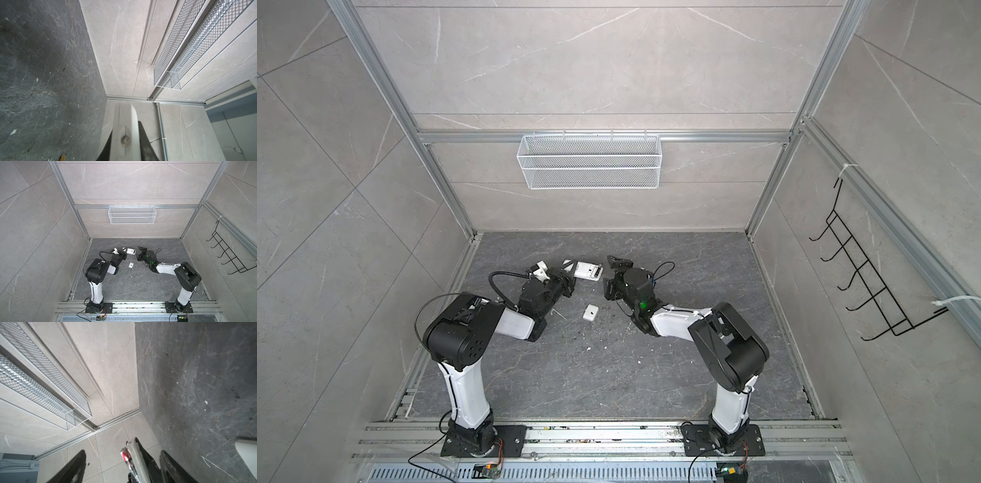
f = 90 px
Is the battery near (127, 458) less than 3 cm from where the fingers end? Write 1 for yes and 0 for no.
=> 1
